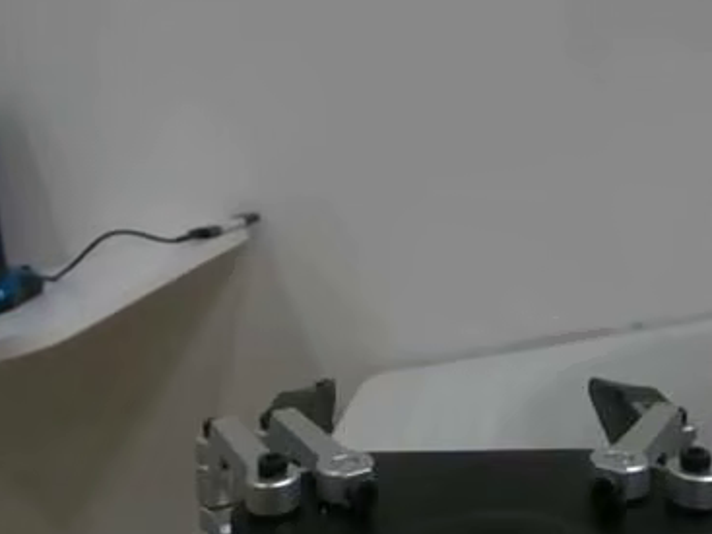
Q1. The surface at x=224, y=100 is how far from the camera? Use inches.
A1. 29.8 inches from the camera.

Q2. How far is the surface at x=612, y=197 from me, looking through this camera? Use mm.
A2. 656 millimetres or so.

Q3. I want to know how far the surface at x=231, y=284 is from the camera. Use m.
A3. Its depth is about 0.816 metres.

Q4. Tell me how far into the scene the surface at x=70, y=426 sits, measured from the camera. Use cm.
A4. The camera is 94.4 centimetres from the surface at x=70, y=426.

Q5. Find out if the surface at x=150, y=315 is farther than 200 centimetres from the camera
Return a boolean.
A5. false

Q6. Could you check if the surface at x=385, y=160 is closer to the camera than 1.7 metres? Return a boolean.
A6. true

